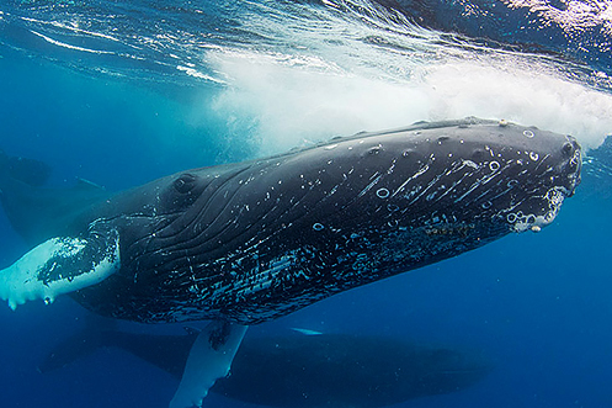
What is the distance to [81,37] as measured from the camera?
2187cm

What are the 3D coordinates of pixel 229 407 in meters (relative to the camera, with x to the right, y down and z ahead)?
(-3.38, 8.97, 18.42)

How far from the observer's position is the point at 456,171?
258 centimetres

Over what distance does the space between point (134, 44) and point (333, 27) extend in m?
13.9

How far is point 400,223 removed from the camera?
9.26 ft

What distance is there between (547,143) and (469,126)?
51 cm

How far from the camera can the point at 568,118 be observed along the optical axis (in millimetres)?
17070

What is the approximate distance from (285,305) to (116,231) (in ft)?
7.80

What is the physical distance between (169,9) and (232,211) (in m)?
12.7

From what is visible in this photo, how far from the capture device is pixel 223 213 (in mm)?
3799

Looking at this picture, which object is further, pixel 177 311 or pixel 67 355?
pixel 67 355

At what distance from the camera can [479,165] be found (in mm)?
2542

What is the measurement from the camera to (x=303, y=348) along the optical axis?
41.3 ft

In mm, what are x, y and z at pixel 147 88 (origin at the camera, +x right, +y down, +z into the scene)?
(-16640, -12148, 42212)

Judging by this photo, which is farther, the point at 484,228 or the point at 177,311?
the point at 177,311

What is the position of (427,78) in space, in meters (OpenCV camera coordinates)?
(5.19, -5.35, 17.16)

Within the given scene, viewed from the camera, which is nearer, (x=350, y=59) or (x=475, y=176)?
(x=475, y=176)

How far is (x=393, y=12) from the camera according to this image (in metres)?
9.82

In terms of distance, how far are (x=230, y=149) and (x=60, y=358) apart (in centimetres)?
5474

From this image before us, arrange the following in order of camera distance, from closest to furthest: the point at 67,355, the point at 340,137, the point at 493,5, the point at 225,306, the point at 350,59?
the point at 340,137
the point at 225,306
the point at 493,5
the point at 67,355
the point at 350,59

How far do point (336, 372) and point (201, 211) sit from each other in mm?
9796

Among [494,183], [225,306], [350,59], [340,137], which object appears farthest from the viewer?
[350,59]

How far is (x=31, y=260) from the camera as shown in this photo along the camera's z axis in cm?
499
